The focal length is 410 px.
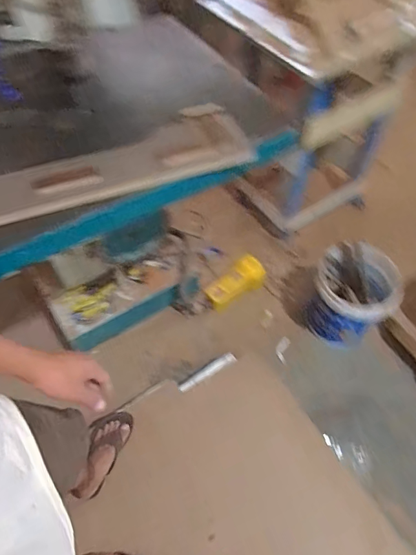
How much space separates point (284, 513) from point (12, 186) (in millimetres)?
1107

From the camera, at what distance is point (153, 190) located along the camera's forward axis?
2.591 ft

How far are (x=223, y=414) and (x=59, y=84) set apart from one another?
1.035 m

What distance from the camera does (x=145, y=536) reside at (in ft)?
4.014

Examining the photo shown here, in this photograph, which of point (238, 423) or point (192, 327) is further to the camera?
point (192, 327)

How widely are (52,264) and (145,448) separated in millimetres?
692

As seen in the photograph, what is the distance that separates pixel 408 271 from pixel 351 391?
0.646 meters

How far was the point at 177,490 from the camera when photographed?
128.6cm

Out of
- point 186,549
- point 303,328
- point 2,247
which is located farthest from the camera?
point 303,328

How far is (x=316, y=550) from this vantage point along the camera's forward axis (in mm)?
1128

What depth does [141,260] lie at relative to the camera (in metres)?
1.625

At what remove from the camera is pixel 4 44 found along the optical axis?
2.356 ft

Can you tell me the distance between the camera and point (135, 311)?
1576 mm

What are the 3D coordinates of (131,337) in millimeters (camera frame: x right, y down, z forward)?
(-294, 234, 1628)

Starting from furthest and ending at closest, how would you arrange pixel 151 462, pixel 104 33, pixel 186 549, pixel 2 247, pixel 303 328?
1. pixel 303 328
2. pixel 151 462
3. pixel 186 549
4. pixel 104 33
5. pixel 2 247

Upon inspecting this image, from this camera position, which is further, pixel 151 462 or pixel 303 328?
pixel 303 328

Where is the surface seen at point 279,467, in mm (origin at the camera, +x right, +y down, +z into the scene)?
(222, 588, 1262)

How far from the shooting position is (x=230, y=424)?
4.406 ft

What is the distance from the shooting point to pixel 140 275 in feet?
5.265

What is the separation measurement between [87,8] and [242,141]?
35.1cm

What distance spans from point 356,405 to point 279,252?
69.5cm

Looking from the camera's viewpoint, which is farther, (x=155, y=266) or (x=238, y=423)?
(x=155, y=266)

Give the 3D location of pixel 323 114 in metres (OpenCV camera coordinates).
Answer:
(0.407, -0.569, 1.435)
